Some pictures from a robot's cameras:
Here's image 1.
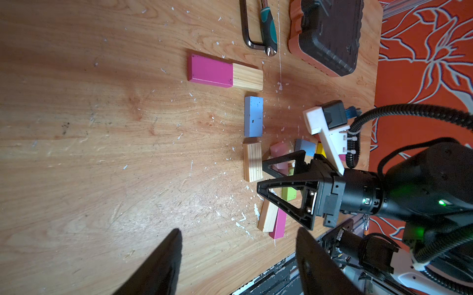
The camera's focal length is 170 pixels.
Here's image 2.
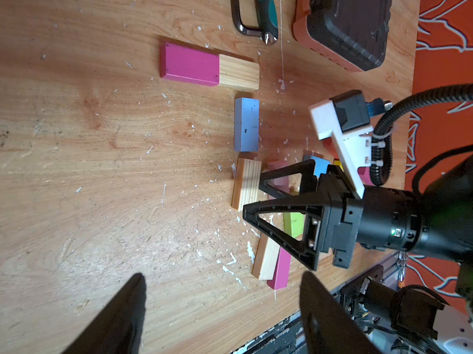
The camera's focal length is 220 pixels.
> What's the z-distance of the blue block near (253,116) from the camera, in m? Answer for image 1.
0.262 meters
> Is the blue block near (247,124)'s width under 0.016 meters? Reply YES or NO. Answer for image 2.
NO
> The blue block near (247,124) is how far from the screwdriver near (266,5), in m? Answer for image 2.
0.135 meters
